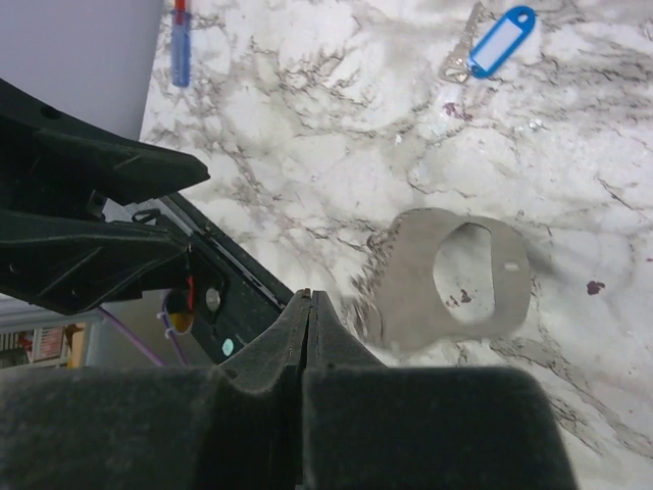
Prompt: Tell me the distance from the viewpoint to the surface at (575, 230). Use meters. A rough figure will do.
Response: 0.24 meters

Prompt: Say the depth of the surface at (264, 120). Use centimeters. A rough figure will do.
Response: 43 centimeters

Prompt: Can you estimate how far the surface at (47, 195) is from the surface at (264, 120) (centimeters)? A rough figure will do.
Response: 25 centimeters

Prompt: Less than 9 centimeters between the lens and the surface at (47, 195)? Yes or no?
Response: no

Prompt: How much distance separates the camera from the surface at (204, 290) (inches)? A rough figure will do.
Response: 20 inches

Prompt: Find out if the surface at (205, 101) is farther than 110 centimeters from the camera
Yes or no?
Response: no

